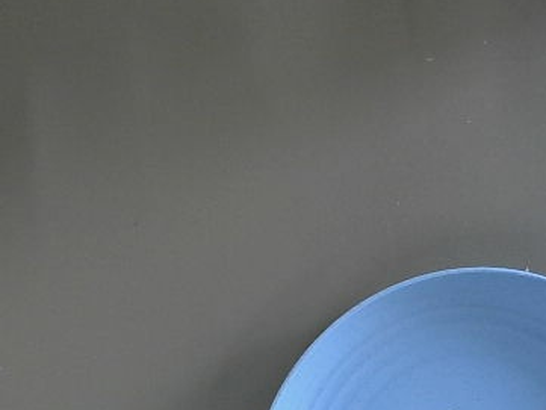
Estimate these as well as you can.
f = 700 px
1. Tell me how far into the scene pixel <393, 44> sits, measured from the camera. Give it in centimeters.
Maybe 37.4cm.
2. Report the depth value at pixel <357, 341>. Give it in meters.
0.349m, roughly.
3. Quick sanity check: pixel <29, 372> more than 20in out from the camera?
no
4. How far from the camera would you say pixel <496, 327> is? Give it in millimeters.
Maybe 354mm.
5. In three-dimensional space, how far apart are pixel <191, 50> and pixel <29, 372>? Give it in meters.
roughly 0.185m
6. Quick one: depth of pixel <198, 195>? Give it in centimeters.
It's 37.1cm away.
